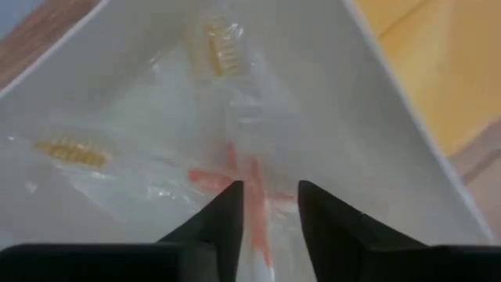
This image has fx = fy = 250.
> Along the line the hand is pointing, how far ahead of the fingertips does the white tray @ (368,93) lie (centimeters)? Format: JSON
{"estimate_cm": 5.6}
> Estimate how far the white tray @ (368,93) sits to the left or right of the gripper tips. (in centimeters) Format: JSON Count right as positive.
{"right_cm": 5.9}
